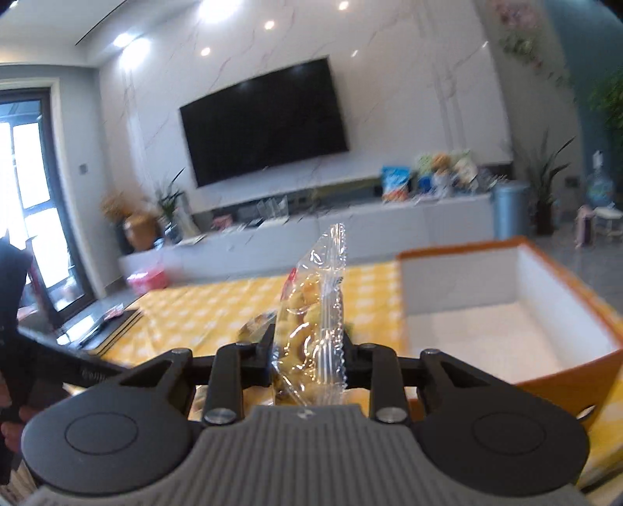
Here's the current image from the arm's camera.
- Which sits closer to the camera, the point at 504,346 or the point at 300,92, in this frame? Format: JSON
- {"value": "point at 504,346"}
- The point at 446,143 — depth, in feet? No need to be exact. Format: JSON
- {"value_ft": 6}
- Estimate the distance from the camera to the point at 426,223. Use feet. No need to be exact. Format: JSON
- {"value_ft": 6}
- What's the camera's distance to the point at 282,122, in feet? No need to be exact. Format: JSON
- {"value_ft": 6}
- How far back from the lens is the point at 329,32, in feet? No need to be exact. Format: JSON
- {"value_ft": 5}
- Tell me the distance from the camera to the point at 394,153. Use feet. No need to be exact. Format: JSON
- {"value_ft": 6}
